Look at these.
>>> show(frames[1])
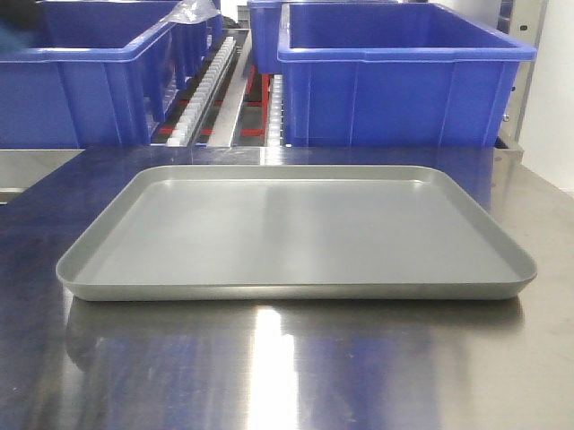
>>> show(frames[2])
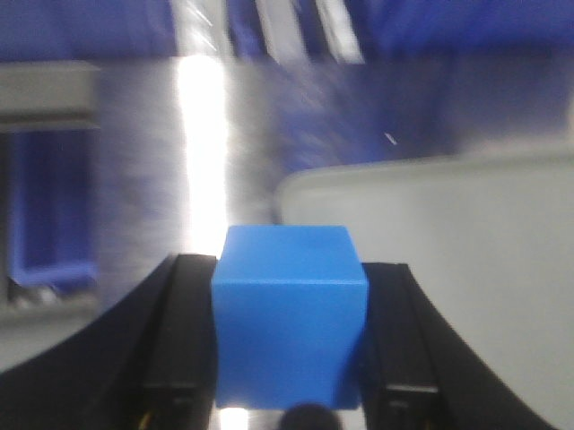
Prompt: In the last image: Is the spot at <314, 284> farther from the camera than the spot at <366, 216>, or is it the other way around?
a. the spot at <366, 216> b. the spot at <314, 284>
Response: a

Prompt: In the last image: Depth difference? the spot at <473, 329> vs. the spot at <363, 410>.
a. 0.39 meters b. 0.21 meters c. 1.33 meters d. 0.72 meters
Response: b

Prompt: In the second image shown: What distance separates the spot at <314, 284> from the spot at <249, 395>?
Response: 0.04 meters

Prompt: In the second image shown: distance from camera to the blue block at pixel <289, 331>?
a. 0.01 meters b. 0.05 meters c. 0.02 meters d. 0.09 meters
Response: d

